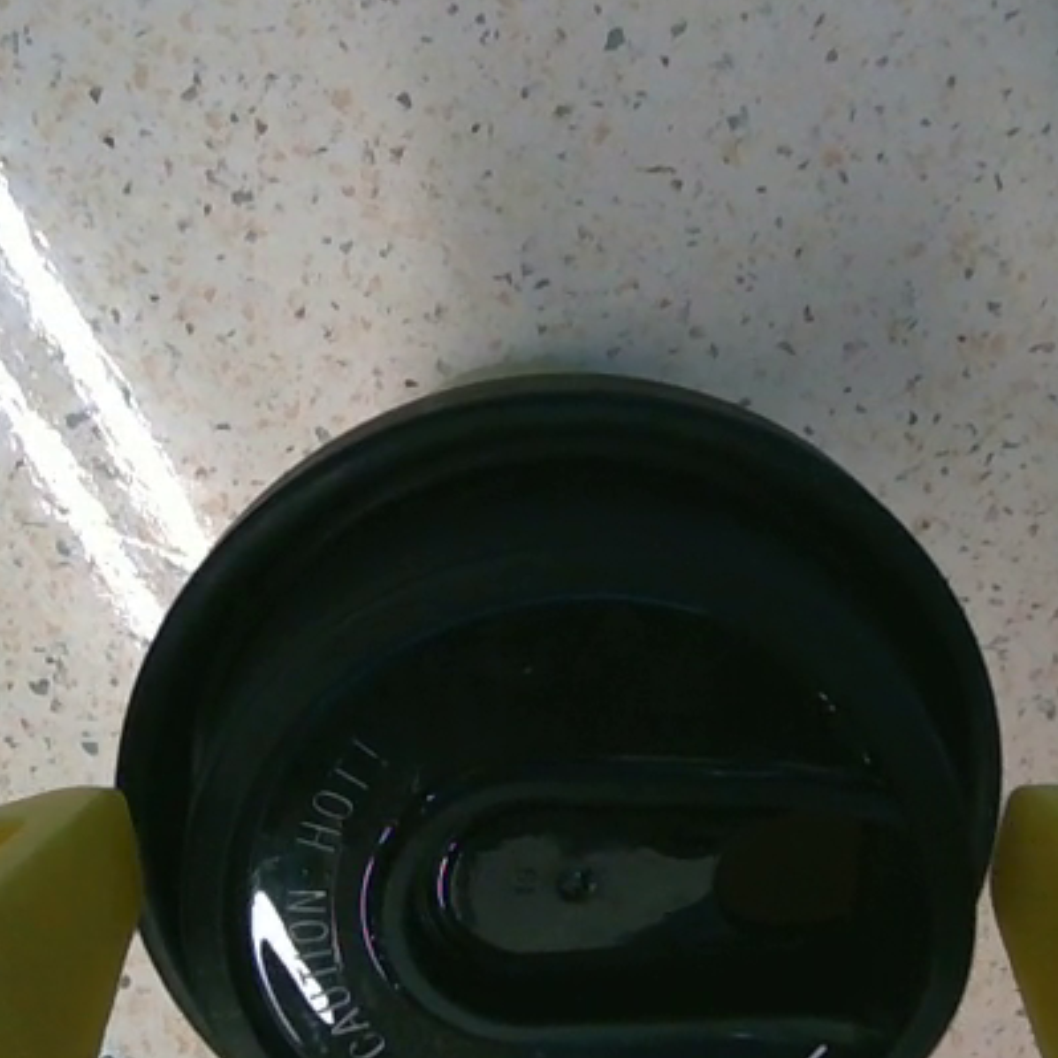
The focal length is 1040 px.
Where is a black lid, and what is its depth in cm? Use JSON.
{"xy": [563, 725], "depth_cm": 8.6}
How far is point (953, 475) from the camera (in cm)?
21.3
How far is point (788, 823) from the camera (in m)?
0.090
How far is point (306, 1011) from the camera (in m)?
0.090
